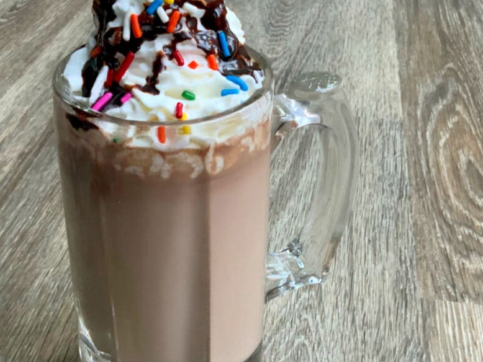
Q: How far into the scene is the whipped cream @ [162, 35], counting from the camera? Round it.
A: 38 centimetres
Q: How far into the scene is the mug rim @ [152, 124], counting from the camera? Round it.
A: 36 centimetres
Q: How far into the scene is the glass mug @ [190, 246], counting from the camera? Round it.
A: 39 centimetres
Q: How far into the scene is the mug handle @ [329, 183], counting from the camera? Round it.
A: 44 centimetres
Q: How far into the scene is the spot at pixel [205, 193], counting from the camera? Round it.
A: 38 centimetres
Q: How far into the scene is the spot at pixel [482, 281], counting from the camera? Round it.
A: 50 centimetres
